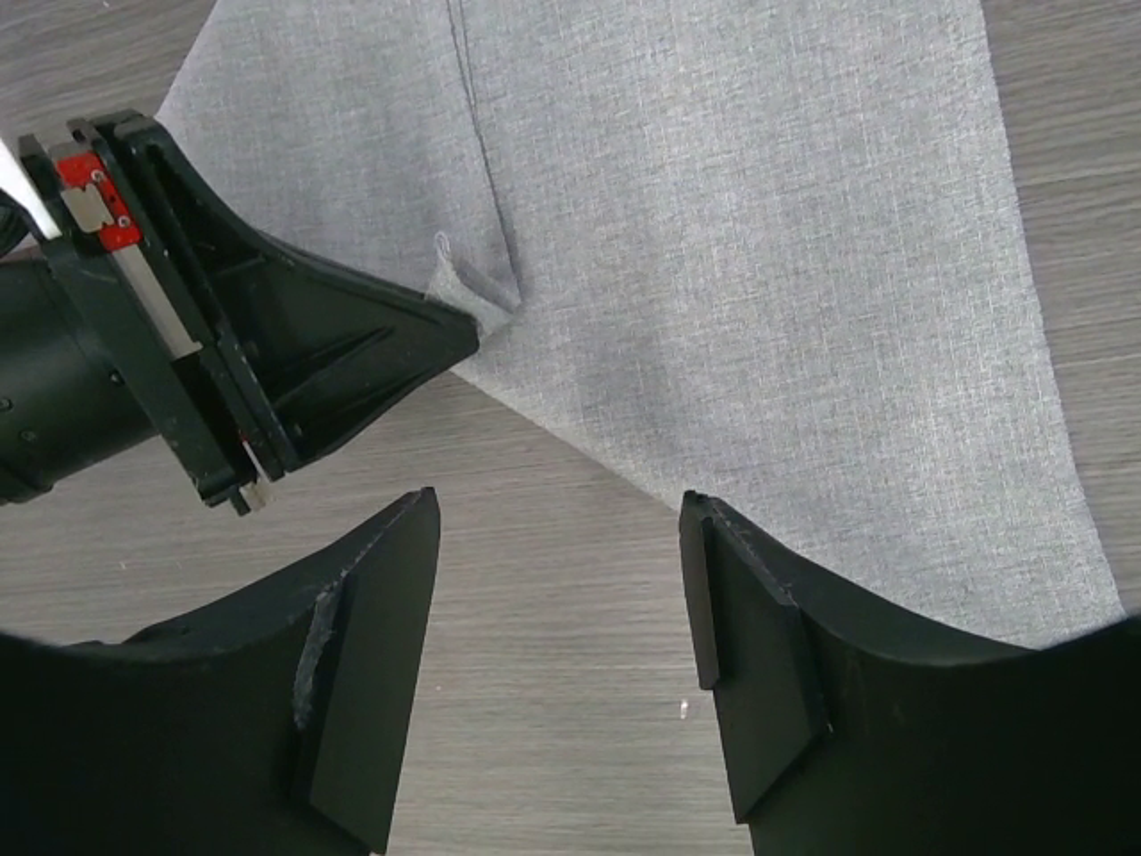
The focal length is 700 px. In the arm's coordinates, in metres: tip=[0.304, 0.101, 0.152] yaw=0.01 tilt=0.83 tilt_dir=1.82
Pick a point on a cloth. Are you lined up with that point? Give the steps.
Cloth: pixel (742, 205)
Going straight down, the gripper lands at: (653, 449)
Gap right in the image ≈ 0.033 m
Gap up in the image ≈ 0.093 m
Image right, in the arm's axes = (cos(yaw), sin(yaw)) = (cos(0.01), sin(0.01)) = (1.000, 0.010)
Image up, in the arm's axes = (-sin(yaw), cos(yaw)) = (-0.010, 1.000)
Move = gap right × image right + gap up × image up = 0.033 × (1.000, 0.010) + 0.093 × (-0.010, 1.000) = (0.032, 0.093) m
Goal = tip + move = (0.304, 0.101) + (0.032, 0.093) = (0.336, 0.194) m
Distance to move = √(0.032² + 0.093²) = 0.098 m
Lined up (within 0.02 m)? 0.098 ≥ 0.02, so no
